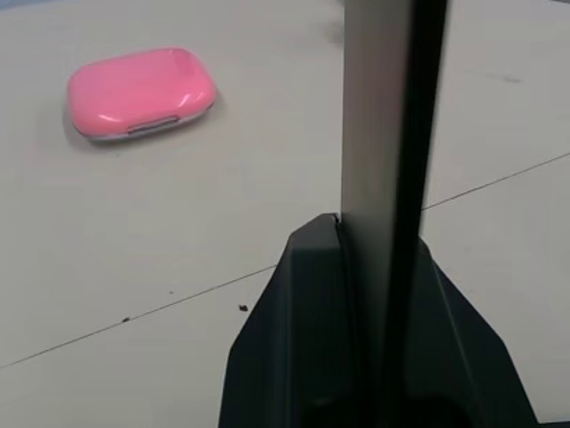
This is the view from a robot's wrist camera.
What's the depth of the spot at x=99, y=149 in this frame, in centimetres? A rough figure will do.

roughly 29 cm

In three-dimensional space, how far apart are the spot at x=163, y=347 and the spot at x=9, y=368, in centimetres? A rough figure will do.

roughly 5 cm

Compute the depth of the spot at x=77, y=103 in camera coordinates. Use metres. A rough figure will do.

roughly 0.30 m

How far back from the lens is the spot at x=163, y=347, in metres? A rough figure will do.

roughly 0.19 m

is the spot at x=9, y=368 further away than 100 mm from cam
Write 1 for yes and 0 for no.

1

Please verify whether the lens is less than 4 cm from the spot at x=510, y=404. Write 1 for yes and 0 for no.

0

